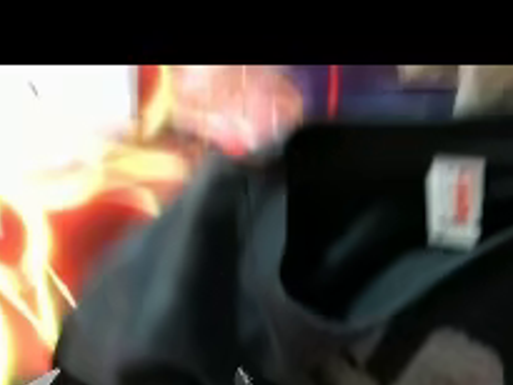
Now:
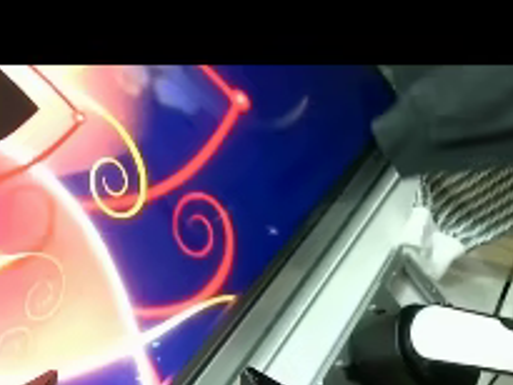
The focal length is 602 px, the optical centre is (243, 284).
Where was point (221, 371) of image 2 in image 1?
out of view
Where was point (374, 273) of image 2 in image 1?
out of view
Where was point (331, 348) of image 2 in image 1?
out of view
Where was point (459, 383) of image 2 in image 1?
out of view
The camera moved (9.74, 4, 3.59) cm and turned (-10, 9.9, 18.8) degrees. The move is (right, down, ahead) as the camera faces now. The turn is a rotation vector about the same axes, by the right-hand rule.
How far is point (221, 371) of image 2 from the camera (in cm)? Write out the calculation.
In image 1: out of view, so can't triangulate
Depth ≈ 55.5 cm
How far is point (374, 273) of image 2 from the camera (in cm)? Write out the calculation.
In image 1: out of view, so can't triangulate
Depth ≈ 67.1 cm
